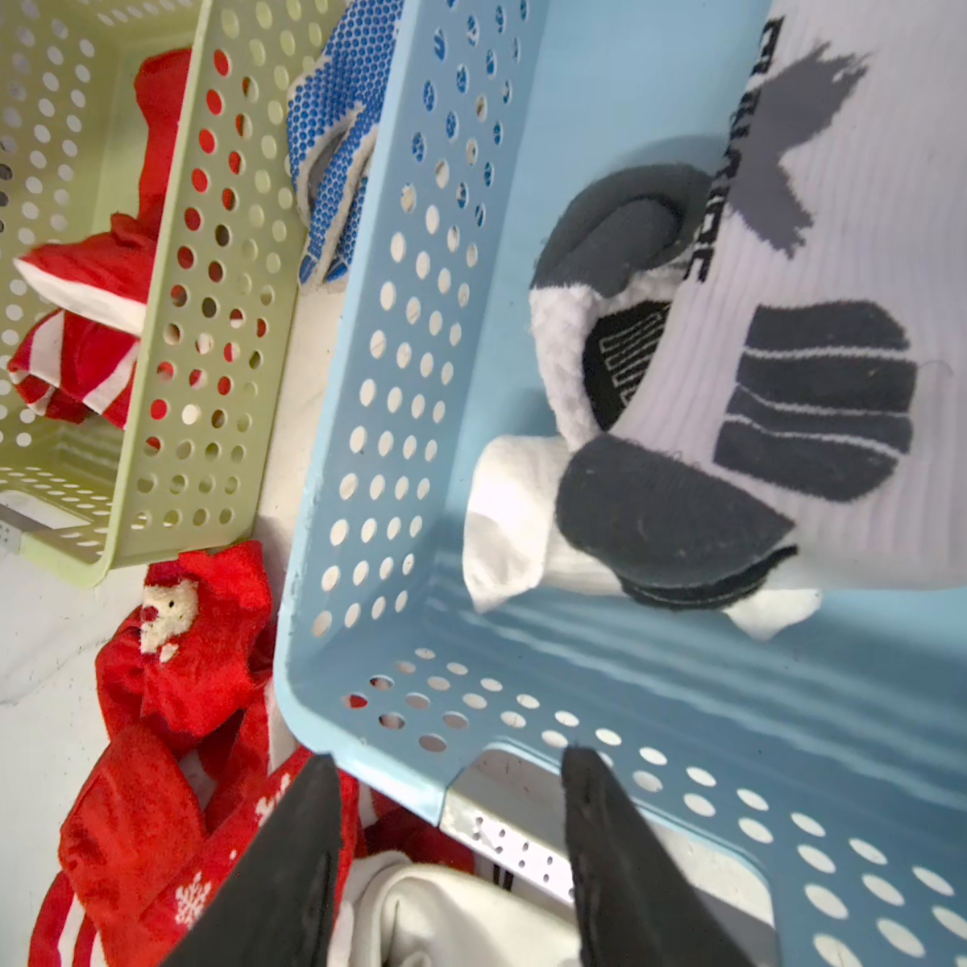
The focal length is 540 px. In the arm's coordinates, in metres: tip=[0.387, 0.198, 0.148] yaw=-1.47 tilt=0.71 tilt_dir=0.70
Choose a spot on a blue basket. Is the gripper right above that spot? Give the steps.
Blue basket: pixel (958, 763)
Going straight down, the gripper lands at: (594, 647)
Error right in the image ≈ 0.107 m
Error up in the image ≈ -0.023 m
Image right, in the arm's axes = (cos(yaw), sin(yaw)) = (cos(-1.47), sin(-1.47)) = (0.101, -0.995)
Image up, in the arm's axes = (-sin(yaw), cos(yaw)) = (0.995, 0.101)
Move = error right * image right + error up * image up = 0.107 * (0.101, -0.995) + (-0.023) * (0.995, 0.101) = (-0.012, -0.109) m
New position = tip + move = (0.387, 0.198) + (-0.012, -0.109) = (0.375, 0.089) m
Length of the move = sqrt((-0.012)^2 + (-0.109)^2) = 0.110 m
Lined up (within 0.02 m)? 0.110 >= 0.02, so no
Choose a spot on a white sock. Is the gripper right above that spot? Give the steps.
White sock: pixel (829, 384)
Going straight down, the gripper lands at: (594, 647)
Error right in the image ≈ 0.072 m
Error up in the image ≈ 0.076 m
Image right, in the arm's axes = (cos(yaw), sin(yaw)) = (cos(-1.47), sin(-1.47)) = (0.101, -0.995)
Image up, in the arm's axes = (-sin(yaw), cos(yaw)) = (0.995, 0.101)
Move = error right * image right + error up * image up = 0.072 * (0.101, -0.995) + 0.076 * (0.995, 0.101) = (0.083, -0.064) m
New position = tip + move = (0.387, 0.198) + (0.083, -0.064) = (0.470, 0.134) m
Length of the move = sqrt(0.083^2 + (-0.064)^2) = 0.105 m
Lined up (within 0.02 m)? 0.105 >= 0.02, so no
